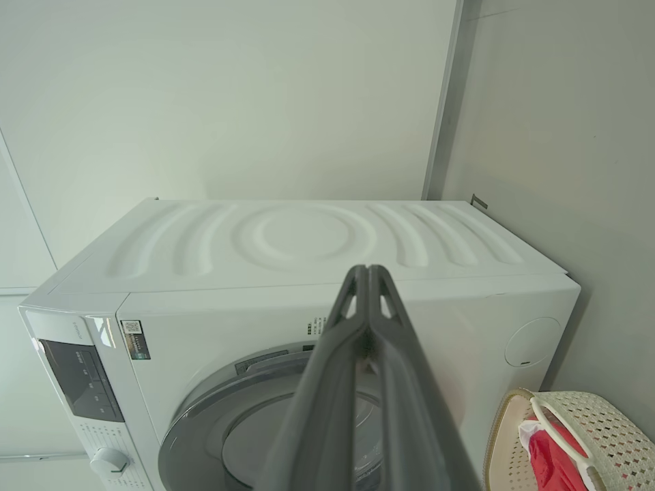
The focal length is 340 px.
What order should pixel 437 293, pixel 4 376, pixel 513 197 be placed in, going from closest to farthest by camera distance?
pixel 437 293 < pixel 513 197 < pixel 4 376

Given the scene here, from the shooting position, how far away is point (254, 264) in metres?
0.575

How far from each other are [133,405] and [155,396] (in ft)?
0.169

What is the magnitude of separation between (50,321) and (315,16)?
2.684ft

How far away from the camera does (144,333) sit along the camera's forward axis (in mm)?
477

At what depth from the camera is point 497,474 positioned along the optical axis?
541 millimetres

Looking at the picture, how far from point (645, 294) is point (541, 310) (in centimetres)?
13.7

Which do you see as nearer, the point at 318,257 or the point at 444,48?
the point at 318,257

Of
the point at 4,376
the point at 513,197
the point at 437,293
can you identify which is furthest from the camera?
the point at 4,376

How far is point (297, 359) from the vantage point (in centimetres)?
47.6

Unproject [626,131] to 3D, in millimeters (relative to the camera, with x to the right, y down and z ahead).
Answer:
(451, -174, 470)

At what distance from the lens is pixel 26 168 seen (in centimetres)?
91.1

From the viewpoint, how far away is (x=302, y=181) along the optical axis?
3.257ft

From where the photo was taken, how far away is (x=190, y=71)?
0.847 meters

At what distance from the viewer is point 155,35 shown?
806 millimetres

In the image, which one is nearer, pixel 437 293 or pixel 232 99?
pixel 437 293

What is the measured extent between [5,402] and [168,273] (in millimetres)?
1035

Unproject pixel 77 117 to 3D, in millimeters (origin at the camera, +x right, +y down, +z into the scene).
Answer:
(-606, -310, 868)

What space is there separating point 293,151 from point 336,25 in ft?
1.041

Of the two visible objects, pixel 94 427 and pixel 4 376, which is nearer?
pixel 94 427

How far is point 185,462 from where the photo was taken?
532 mm

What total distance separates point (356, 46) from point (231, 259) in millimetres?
627

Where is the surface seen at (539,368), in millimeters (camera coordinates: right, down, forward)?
(363, 210, 527)
